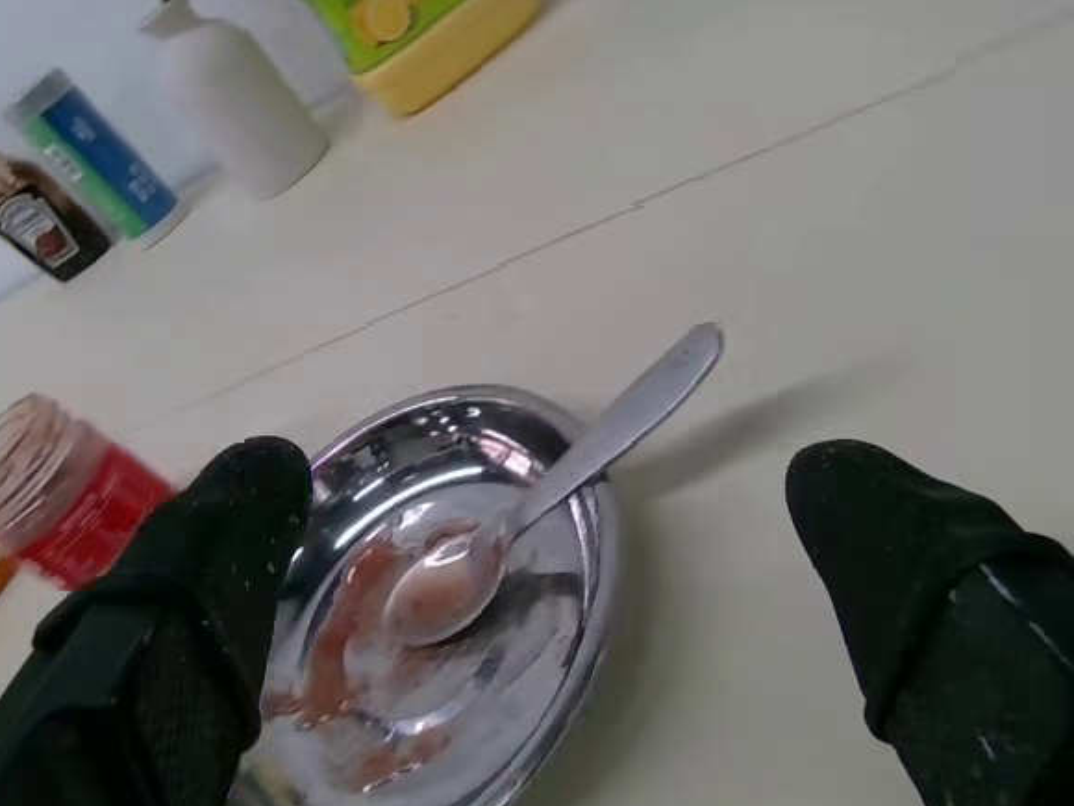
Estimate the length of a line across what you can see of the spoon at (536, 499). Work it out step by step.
Real size ≈ 12.4 cm
Edge pixels: (398, 638), (710, 325)
Size in the image = √((710 − 398)² + (638 − 325)²) = 442 px
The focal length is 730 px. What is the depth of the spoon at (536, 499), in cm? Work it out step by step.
Depth = focal length × real size ÷ size in the image = 730 × 12.4 ÷ 442 = 20.5 cm
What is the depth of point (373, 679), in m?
0.210
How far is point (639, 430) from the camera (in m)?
0.177
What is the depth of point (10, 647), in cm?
33.4
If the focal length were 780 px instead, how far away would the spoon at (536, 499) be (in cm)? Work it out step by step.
Depth = focal length × real size ÷ size in the image = 780 × 12.4 ÷ 442 = 21.9 cm
